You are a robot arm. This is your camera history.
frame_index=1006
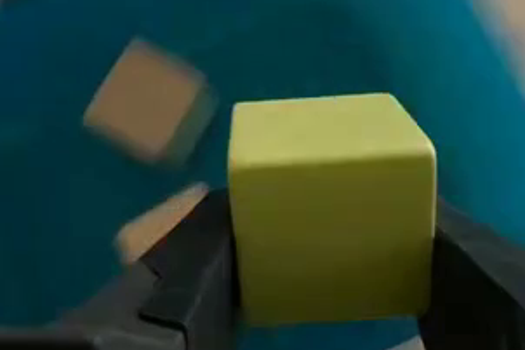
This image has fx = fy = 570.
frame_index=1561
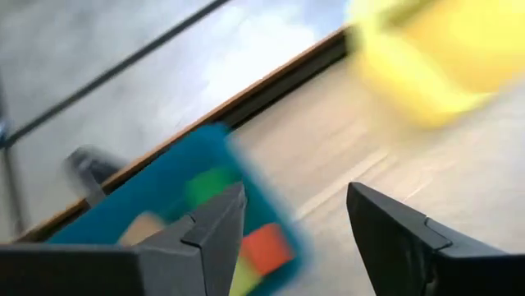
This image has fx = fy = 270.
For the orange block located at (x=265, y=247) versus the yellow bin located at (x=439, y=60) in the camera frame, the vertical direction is down.
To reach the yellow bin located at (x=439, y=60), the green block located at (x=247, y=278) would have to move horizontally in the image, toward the right.
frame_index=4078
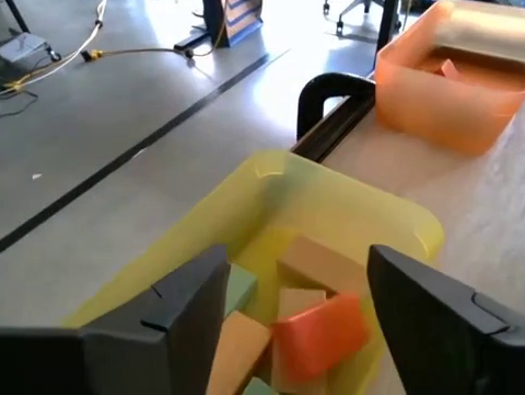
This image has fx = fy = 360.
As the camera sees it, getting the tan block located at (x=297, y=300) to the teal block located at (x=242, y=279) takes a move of 3.5 cm to the left, 1.0 cm up and 1.5 cm forward.
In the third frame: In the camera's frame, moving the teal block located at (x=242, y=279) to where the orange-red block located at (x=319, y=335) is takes 4.3 cm to the right, 2.1 cm down and 4.4 cm back.
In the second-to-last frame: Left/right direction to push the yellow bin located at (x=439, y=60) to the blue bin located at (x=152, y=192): left.
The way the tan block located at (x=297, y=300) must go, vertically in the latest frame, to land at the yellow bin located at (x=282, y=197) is up.
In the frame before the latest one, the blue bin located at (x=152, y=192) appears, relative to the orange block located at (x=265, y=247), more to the left.
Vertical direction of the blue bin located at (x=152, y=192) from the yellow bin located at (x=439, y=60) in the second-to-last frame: down
